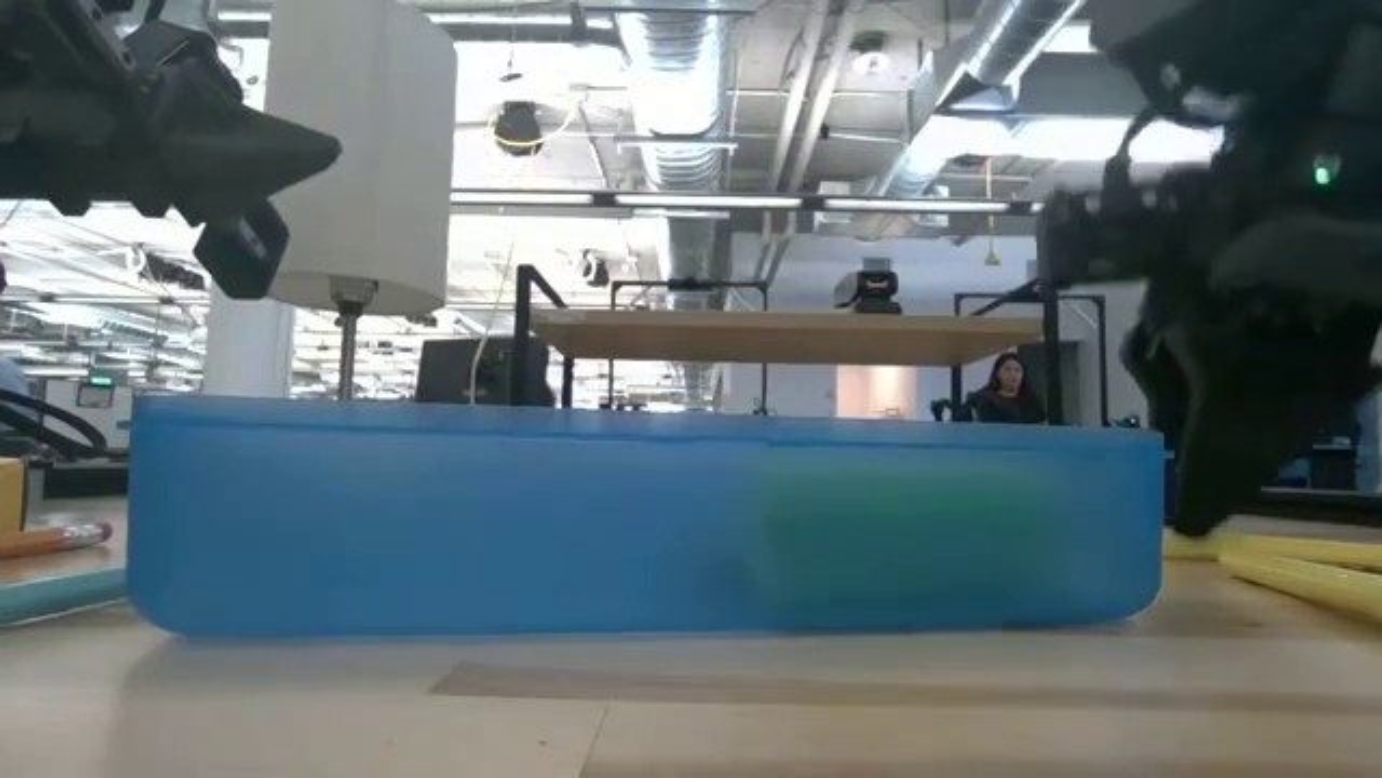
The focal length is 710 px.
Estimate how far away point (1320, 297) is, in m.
0.193
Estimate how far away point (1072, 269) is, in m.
0.295
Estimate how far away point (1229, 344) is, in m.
0.234
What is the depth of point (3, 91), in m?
0.352
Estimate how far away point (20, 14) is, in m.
0.286
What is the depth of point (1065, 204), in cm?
27.4
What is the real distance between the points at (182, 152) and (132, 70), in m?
0.041
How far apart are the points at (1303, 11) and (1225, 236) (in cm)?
9.0
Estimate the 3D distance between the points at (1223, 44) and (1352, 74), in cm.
5.6
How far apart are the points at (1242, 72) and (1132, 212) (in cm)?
5.6
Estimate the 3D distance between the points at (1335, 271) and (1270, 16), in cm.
9.5
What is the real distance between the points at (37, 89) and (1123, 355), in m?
0.560
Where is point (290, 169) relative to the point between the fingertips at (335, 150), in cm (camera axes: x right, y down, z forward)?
-2.1, 1.2, -0.6
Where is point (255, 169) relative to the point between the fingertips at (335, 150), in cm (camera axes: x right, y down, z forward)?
-4.0, 1.2, -0.4
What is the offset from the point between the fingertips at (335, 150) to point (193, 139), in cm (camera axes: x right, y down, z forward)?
-5.5, 0.5, -3.1
